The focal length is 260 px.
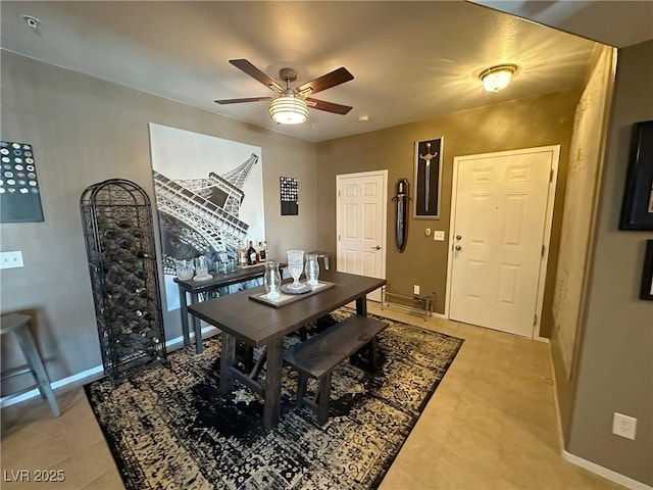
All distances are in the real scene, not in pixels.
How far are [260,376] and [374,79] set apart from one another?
9.07ft

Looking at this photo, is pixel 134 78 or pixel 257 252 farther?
pixel 257 252

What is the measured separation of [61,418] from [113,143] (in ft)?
7.15

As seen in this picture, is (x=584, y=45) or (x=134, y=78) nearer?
(x=584, y=45)

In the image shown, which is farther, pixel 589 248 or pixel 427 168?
pixel 427 168

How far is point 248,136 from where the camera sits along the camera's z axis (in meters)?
3.37

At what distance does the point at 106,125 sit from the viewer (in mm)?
2283

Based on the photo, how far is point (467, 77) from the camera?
2.25 metres

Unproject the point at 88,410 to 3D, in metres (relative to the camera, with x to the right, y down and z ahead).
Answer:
(-1.74, 1.21, 1.92)

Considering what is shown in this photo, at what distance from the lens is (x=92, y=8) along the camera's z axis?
1456mm

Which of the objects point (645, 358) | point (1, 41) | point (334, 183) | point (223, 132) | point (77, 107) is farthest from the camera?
point (334, 183)

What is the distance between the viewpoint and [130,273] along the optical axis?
2365 mm

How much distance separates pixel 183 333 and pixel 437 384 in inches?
98.7

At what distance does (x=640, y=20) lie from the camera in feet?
3.44

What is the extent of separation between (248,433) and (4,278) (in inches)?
82.1

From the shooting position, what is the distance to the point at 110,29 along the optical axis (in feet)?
5.35

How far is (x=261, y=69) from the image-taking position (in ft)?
6.86

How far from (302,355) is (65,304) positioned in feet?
6.69

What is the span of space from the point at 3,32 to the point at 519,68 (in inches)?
142

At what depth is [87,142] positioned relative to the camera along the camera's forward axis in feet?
7.18

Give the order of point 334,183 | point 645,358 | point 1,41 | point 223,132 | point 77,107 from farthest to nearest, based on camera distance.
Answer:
point 334,183 → point 223,132 → point 77,107 → point 1,41 → point 645,358

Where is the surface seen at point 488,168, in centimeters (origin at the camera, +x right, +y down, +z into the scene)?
(183, -86, 297)

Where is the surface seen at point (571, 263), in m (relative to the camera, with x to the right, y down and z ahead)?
(1.77, 0.14, 1.89)
